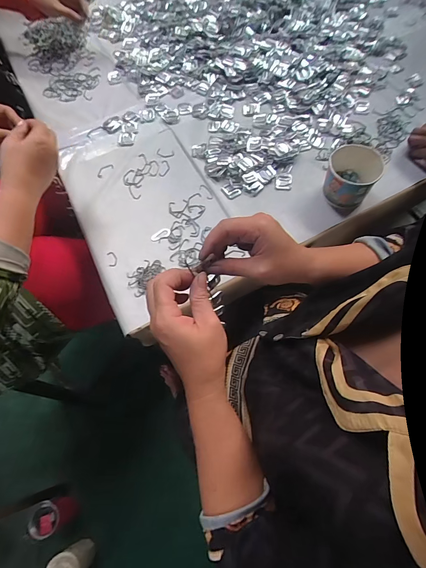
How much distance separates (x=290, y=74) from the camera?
0.758 metres

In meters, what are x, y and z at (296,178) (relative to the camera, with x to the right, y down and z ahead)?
(0.171, -0.216, 0.639)

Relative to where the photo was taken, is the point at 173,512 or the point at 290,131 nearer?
the point at 290,131

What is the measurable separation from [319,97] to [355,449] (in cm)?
77.5

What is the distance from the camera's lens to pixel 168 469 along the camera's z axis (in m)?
1.366

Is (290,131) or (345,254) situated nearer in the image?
(345,254)

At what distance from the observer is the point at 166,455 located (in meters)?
1.381

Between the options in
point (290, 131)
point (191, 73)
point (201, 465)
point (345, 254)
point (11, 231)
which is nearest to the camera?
point (201, 465)

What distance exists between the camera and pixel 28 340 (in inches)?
24.34

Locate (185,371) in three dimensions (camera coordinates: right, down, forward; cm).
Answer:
(-2.6, 8.3, 29.5)

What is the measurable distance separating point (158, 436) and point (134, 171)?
1.176m

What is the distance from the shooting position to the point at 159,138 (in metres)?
0.695

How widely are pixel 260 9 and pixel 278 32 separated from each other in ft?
0.331

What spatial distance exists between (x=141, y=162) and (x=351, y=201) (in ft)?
1.425

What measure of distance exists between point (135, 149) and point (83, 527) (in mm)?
1342

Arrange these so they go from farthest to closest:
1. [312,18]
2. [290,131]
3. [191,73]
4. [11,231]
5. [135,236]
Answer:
1. [312,18]
2. [191,73]
3. [290,131]
4. [135,236]
5. [11,231]

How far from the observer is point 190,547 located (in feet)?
4.124

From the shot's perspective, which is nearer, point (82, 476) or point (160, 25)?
point (160, 25)

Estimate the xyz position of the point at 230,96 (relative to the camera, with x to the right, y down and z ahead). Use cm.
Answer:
(4.3, -45.1, 75.0)

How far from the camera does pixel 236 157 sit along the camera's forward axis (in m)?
0.642

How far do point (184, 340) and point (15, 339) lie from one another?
479 millimetres

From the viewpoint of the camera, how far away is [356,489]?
168 millimetres

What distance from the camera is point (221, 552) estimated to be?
0.938 ft
